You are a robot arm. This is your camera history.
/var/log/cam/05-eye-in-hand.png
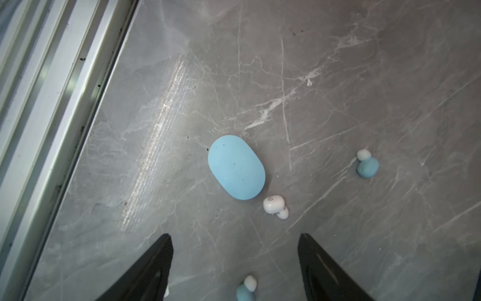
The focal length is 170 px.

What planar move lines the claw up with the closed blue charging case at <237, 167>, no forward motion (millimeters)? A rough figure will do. right: 3, up: 4
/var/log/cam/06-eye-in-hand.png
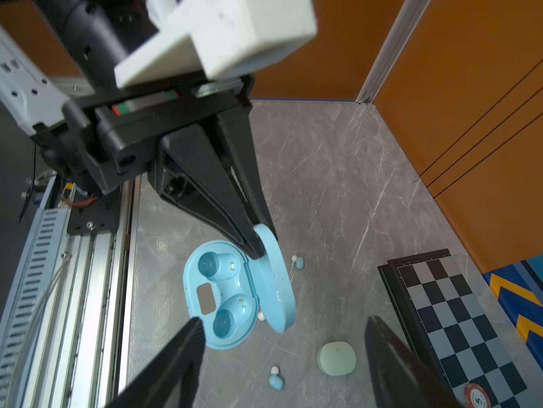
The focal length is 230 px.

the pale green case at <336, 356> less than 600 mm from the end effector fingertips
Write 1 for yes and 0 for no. 1
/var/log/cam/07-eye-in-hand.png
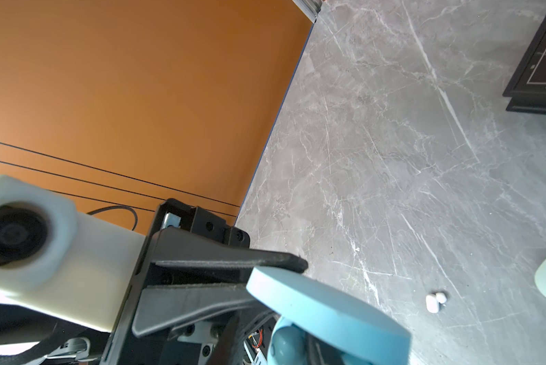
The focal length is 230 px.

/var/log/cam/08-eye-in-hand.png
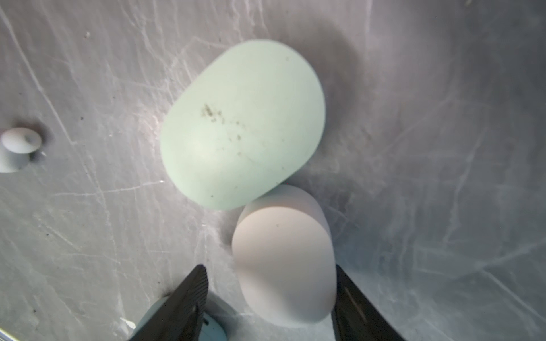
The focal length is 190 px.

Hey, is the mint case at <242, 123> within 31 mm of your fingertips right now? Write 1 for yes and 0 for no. 0
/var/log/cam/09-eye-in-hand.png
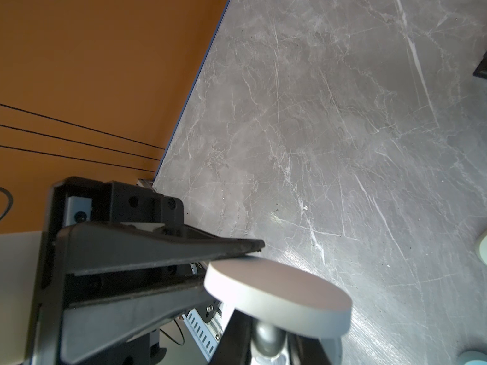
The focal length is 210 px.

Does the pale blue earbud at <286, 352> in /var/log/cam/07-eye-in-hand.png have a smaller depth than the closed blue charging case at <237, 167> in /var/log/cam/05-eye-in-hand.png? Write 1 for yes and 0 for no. 1
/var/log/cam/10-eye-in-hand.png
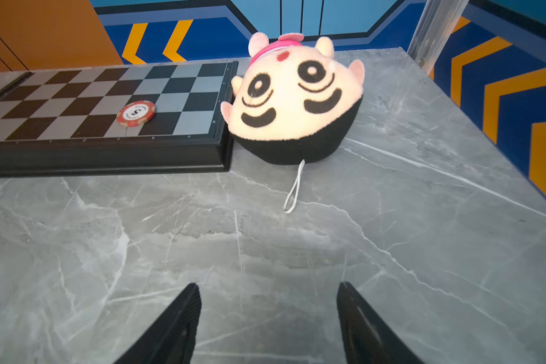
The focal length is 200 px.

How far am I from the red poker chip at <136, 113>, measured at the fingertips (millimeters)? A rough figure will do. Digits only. 222
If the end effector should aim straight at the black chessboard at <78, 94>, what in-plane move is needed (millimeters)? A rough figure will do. left: 237, up: 58
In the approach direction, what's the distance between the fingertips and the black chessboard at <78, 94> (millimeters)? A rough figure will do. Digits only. 214
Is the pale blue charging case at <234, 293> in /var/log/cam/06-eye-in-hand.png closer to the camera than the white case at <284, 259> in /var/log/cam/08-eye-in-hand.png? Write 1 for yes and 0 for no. 0
